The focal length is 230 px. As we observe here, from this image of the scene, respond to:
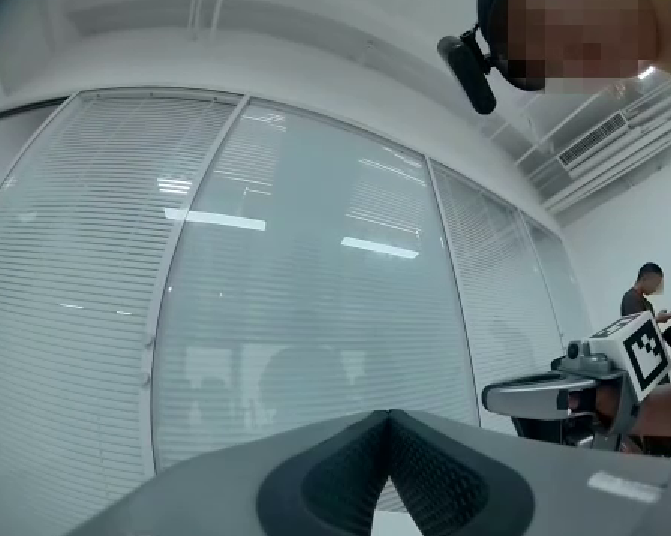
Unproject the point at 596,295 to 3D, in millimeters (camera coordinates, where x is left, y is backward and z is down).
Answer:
(-2816, -1428, 204)

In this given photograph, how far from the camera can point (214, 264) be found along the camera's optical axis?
68.2 centimetres

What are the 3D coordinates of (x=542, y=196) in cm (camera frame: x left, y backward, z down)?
(-261.7, -214.3, -105.7)

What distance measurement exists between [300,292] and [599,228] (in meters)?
3.30

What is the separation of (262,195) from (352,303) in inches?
20.11

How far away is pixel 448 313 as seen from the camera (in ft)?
2.77

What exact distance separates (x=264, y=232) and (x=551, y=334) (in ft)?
5.87

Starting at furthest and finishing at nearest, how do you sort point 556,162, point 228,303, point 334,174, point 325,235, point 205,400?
1. point 556,162
2. point 334,174
3. point 325,235
4. point 228,303
5. point 205,400

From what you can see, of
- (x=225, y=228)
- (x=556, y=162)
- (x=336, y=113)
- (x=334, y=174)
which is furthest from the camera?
(x=556, y=162)

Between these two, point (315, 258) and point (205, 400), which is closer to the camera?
point (205, 400)

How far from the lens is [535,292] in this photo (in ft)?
3.80

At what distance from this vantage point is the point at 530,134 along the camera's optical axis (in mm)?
1782

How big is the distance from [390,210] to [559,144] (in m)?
2.84

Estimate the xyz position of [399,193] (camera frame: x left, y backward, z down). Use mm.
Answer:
(-303, -1082, -377)

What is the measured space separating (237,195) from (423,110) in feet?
5.89

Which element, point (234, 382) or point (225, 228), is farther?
point (225, 228)

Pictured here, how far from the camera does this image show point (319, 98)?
4.058ft

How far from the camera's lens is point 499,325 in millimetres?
907

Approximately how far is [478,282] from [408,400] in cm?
71.7

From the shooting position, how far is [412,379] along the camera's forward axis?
0.67m

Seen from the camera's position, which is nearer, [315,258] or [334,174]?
[315,258]

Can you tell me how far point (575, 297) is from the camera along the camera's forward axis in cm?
143.6

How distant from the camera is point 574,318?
1260 millimetres
